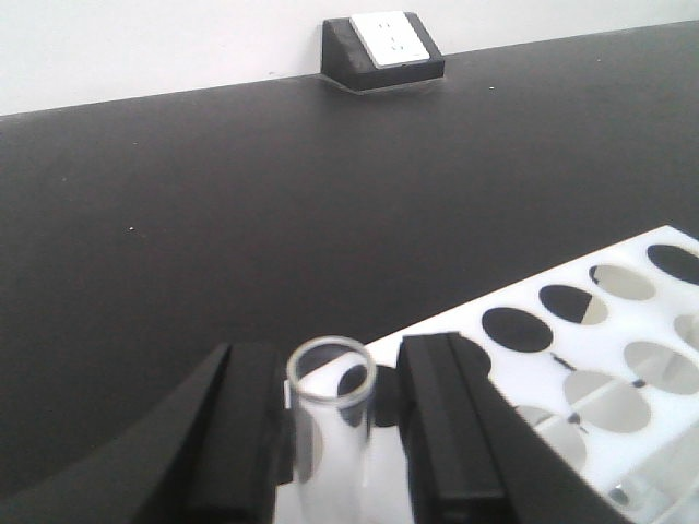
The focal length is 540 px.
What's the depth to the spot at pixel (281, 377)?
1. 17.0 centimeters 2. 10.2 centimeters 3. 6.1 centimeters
2
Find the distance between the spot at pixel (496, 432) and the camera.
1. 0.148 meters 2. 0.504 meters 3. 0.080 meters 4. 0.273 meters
3
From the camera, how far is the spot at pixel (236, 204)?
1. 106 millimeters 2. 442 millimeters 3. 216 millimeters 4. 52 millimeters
2
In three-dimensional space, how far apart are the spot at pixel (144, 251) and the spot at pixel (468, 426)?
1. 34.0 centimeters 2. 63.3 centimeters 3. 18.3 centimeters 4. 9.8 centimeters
1
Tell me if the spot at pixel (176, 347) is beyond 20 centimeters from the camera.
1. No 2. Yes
2
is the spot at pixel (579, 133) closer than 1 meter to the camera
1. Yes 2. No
1
